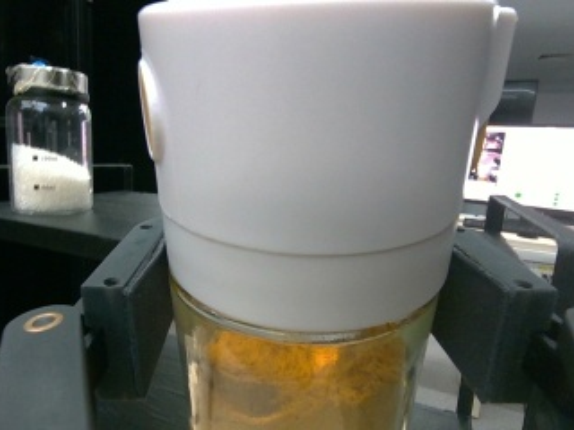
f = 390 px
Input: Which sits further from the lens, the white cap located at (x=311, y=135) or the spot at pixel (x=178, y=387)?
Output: spot at pixel (x=178, y=387)
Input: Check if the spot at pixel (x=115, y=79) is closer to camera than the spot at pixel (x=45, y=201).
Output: no
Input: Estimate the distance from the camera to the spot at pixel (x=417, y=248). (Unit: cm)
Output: 6.5
